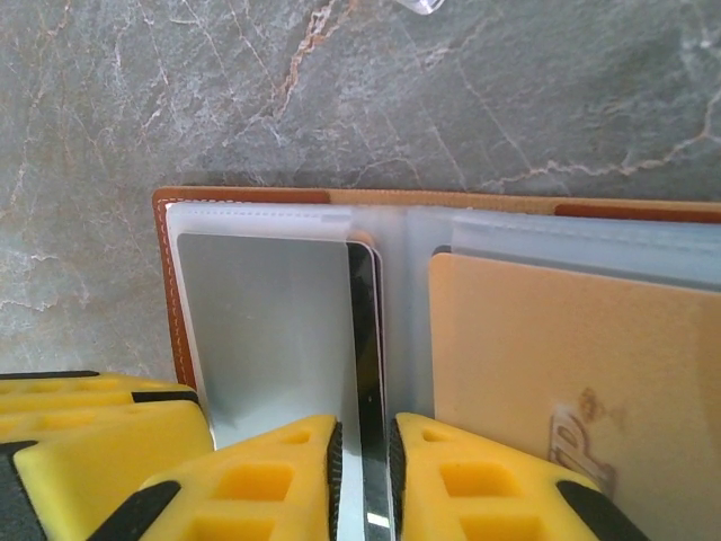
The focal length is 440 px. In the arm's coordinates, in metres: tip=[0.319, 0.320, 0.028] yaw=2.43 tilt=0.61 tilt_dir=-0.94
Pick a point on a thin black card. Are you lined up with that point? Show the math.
Thin black card: at (366, 338)
Spot straight below the gripper: (367, 432)
Gap right in the image ≈ 0.000 m
Gap up in the image ≈ 0.022 m
Image right, in the arm's axes = (cos(yaw), sin(yaw)) = (cos(2.43), sin(2.43)) = (-0.757, 0.653)
Image up, in the arm's axes = (-sin(yaw), cos(yaw)) = (-0.653, -0.757)
Move = gap right × image right + gap up × image up = 0.000 × (-0.757, 0.653) + 0.022 × (-0.653, -0.757) = (-0.014, -0.017) m
New position = tip + move = (0.319, 0.320) + (-0.014, -0.017) = (0.305, 0.303) m
Length of the move = √((-0.014)² + (-0.017)²) = 0.022 m
Lined up (within 0.02 m)? 0.022 ≥ 0.02, so no
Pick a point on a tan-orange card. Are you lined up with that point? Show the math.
Tan-orange card: at (541, 384)
Spot straight below the gripper: (367, 432)
Gap right in the image ≈ 0.033 m
Gap up in the image ≈ 0.023 m
Image right, in the arm's axes = (cos(yaw), sin(yaw)) = (cos(2.43), sin(2.43)) = (-0.757, 0.653)
Image up, in the arm's axes = (-sin(yaw), cos(yaw)) = (-0.653, -0.757)
Move = gap right × image right + gap up × image up = 0.033 × (-0.757, 0.653) + 0.023 × (-0.653, -0.757) = (-0.040, 0.004) m
New position = tip + move = (0.319, 0.320) + (-0.040, 0.004) = (0.279, 0.324) m
Length of the move = √((-0.040)² + 0.004²) = 0.040 m
Lined up (within 0.02 m)? 0.040 ≥ 0.02, so no
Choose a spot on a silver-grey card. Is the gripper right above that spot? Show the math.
Silver-grey card: at (264, 338)
Spot straight below the gripper: (367, 432)
Gap right in the image ≈ -0.027 m
Gap up in the image ≈ 0.015 m
Image right, in the arm's axes = (cos(yaw), sin(yaw)) = (cos(2.43), sin(2.43)) = (-0.757, 0.653)
Image up, in the arm's axes = (-sin(yaw), cos(yaw)) = (-0.653, -0.757)
Move = gap right × image right + gap up × image up = -0.027 × (-0.757, 0.653) + 0.015 × (-0.653, -0.757) = (0.011, -0.029) m
New position = tip + move = (0.319, 0.320) + (0.011, -0.029) = (0.330, 0.291) m
Length of the move = √(0.011² + (-0.029)²) = 0.031 m
Lined up (within 0.02 m)? 0.031 ≥ 0.02, so no
